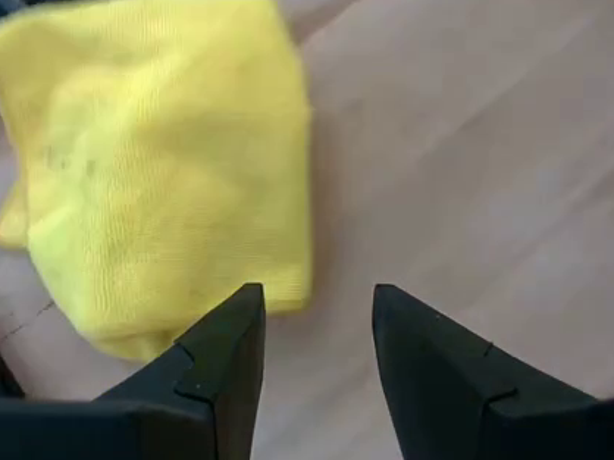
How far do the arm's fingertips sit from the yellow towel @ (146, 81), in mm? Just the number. 152
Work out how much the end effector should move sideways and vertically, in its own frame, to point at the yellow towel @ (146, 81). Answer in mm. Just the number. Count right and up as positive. (-72, 44)
